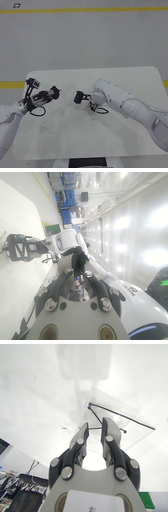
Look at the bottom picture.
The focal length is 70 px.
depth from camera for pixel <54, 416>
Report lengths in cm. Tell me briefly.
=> Depth: 15.2 centimeters.
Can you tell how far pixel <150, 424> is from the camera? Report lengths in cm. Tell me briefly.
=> Depth: 11.7 centimeters.
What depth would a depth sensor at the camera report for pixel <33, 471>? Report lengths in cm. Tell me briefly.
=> The camera is 221.8 centimeters from pixel <33, 471>.
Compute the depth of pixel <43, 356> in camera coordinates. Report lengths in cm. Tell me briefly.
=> Somewhere near 9.2 centimeters.
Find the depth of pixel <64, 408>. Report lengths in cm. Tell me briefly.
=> About 13.5 centimeters.
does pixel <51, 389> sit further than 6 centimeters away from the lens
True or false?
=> true
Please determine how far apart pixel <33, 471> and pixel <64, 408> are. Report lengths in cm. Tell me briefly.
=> roughly 270.6 centimeters
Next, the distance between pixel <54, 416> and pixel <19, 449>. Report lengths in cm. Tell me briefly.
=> roughly 20.5 centimeters
